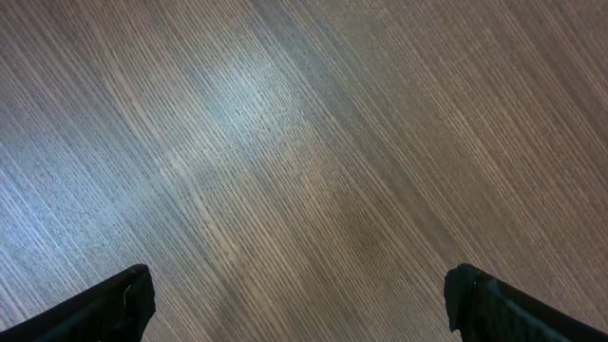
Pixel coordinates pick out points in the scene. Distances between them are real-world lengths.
I'd like to know the distance between the point at (52,165) and the point at (481,94). About 0.289 m apart.
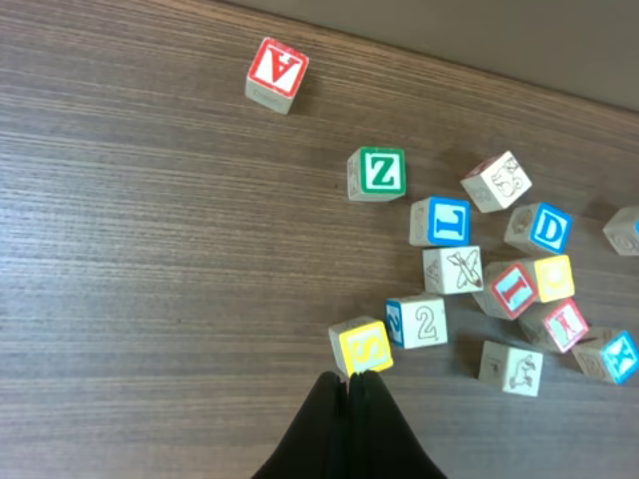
I'd like to know the distance between the point at (439,132) and the point at (199,201). About 0.178 m apart.
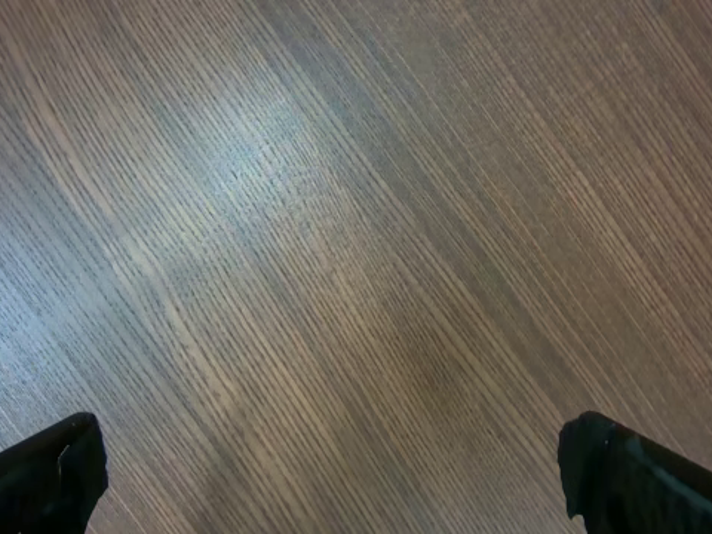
I'd like to know the distance between the point at (473,275) and the point at (524,419). About 0.066 m apart.
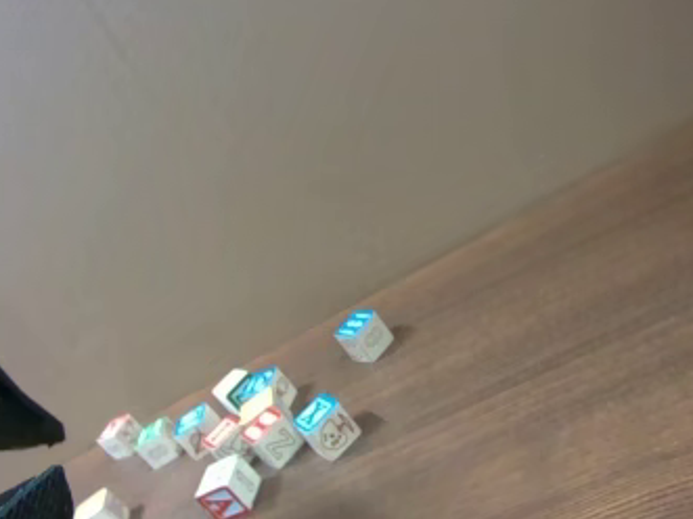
I'd like to know the distance between the point at (480,319) and the point at (302,74). About 0.256 m apart.
